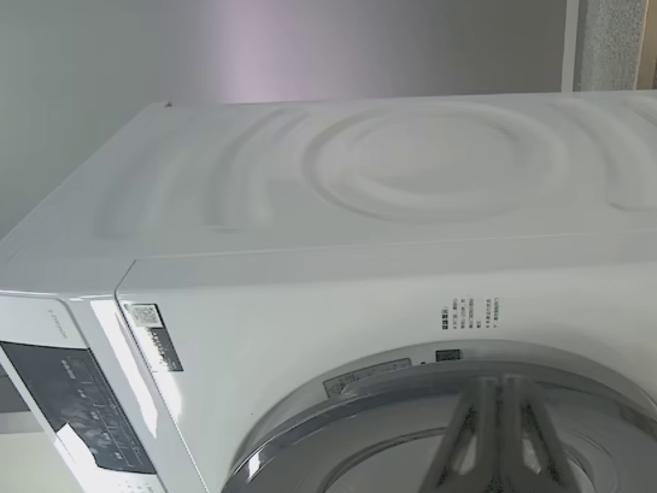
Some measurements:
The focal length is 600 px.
Q: I'd like the distance from the camera to the surface at 16,449. Use m. Leave out the unit.
A: 1.845
Q: depth check: the surface at 363,174 beyond the surface at 121,21? (Y/N)
A: N
Q: what is distance between the surface at 416,146 and the surface at 121,21
Use m. Leave out the unit.
A: 0.923
Q: i need the depth for the surface at 211,414
Use m. Leave out the unit.
A: 0.545
Q: Could you check if the surface at 416,146 is closer to the camera than 1 metre? (Y/N)
A: Y
